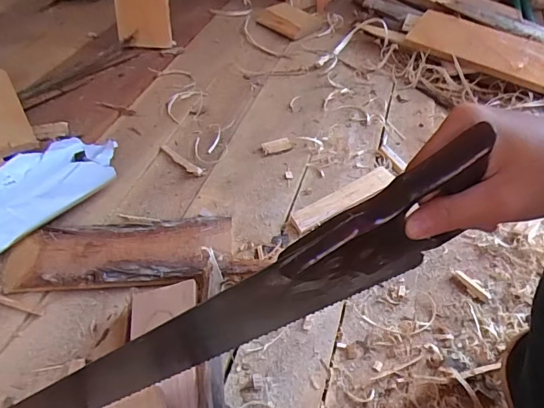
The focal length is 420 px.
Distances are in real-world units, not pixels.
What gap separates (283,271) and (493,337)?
28.8 centimetres

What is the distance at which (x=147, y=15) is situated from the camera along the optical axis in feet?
2.676

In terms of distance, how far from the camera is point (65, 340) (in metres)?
0.416

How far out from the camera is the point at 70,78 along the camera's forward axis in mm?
696

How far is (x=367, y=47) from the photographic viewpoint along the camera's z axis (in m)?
0.803

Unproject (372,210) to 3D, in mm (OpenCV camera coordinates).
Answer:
(57, 4, 238)

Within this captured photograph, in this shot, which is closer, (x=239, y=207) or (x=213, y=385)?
(x=213, y=385)

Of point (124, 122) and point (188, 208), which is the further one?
point (124, 122)

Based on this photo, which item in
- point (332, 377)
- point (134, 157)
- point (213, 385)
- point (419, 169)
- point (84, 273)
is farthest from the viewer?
point (134, 157)

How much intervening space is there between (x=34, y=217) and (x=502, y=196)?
0.459 m

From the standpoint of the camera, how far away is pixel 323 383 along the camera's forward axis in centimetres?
38.8

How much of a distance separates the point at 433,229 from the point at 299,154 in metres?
0.371

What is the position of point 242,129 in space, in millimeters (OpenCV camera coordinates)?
(-44, -113, 638)

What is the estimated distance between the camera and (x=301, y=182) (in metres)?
0.566

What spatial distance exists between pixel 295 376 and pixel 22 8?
94.1cm

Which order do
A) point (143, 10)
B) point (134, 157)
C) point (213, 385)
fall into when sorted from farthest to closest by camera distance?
point (143, 10)
point (134, 157)
point (213, 385)

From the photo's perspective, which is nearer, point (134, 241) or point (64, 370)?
point (64, 370)

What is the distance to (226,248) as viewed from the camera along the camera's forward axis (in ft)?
1.544

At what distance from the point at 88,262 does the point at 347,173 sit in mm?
342

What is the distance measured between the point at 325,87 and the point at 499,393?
0.509 m

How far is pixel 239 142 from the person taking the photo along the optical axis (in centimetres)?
62.2

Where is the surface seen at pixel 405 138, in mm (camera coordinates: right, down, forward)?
(200, -99, 624)

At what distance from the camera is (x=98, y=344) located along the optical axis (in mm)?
414
